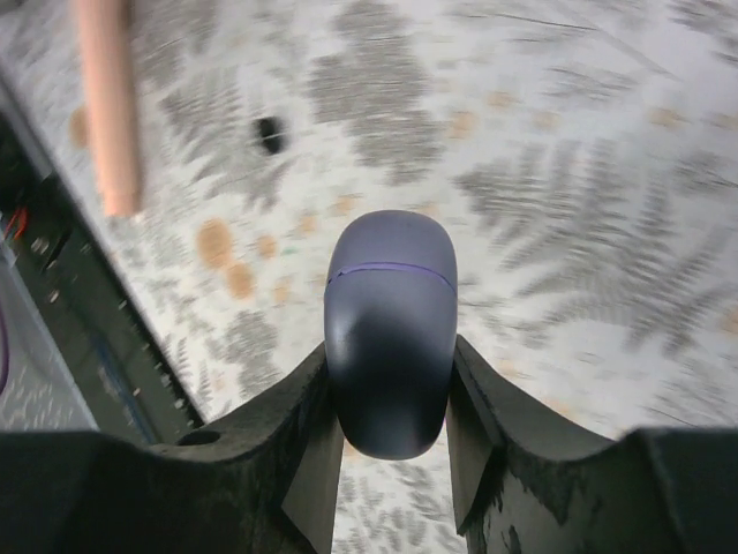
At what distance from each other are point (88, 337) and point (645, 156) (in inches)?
20.28

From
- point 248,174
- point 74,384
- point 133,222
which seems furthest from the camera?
point 74,384

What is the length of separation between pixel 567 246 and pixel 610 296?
0.04m

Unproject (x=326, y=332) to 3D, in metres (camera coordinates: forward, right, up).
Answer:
(0.111, -0.009, -0.012)

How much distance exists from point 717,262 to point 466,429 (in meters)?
0.20

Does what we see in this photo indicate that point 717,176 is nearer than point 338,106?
Yes

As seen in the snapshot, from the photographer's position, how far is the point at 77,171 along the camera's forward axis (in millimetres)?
512

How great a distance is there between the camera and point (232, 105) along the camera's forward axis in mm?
398

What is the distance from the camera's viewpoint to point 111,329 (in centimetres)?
49.7

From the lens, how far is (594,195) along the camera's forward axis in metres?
0.26

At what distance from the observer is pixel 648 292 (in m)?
0.25

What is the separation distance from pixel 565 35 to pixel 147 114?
1.169 feet

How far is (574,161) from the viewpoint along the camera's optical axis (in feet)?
0.88

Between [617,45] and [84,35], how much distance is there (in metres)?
0.42

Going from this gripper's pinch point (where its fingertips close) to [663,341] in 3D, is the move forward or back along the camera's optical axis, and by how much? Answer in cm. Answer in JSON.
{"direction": "forward", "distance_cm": 10.1}

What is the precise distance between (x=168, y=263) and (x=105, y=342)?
0.408 ft

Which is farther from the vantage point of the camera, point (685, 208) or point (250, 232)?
point (250, 232)

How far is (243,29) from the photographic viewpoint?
38.8cm

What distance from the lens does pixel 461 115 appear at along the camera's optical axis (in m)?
0.30

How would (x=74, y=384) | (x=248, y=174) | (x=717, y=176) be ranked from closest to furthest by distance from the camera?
(x=717, y=176), (x=248, y=174), (x=74, y=384)

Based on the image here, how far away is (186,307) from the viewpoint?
440mm

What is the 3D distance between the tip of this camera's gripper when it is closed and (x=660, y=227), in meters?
0.18

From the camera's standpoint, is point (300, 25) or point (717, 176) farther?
point (300, 25)

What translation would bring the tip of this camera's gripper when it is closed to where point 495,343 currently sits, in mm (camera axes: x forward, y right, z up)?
(149, 69, -20)

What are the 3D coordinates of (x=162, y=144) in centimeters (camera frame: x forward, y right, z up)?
(44.4, -17.9, 11.5)

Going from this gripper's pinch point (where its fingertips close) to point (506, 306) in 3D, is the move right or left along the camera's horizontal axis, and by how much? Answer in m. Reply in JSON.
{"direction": "right", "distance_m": 0.074}

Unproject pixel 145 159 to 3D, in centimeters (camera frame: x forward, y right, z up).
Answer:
(45.7, -19.9, 10.4)
